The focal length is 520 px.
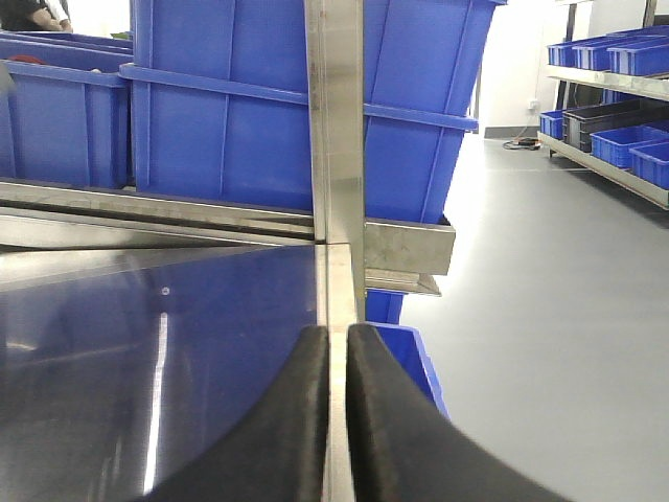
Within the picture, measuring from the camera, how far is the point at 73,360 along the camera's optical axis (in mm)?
424

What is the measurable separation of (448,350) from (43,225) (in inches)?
56.69

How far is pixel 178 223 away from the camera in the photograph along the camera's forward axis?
0.691 meters

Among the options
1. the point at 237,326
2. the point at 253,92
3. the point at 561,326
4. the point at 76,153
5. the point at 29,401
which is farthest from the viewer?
the point at 561,326

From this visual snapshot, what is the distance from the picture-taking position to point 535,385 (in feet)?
5.296

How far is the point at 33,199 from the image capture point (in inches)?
26.80

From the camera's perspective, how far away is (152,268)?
0.598m

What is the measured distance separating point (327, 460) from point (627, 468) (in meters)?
1.304

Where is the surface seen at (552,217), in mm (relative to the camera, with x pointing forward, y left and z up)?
(3084, -1306, 108)

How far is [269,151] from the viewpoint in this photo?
27.78 inches

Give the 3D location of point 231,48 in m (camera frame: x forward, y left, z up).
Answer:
(0.663, 0.128, 0.238)

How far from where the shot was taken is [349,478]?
31.4 centimetres

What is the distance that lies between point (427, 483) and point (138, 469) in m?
0.307

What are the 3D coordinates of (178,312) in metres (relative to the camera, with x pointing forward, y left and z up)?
(0.497, 0.147, -0.074)

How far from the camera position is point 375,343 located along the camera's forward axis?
0.106 metres

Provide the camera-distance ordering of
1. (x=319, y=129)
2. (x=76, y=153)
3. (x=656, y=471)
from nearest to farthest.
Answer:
(x=319, y=129) → (x=76, y=153) → (x=656, y=471)

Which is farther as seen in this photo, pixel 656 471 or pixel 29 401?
pixel 656 471

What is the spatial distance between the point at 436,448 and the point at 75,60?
106.1 centimetres

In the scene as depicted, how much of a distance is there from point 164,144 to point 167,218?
3.99 inches

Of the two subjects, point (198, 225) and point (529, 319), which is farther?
point (529, 319)

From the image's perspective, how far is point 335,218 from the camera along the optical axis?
0.639 m

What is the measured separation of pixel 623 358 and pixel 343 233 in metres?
1.504

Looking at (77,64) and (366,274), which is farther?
(77,64)
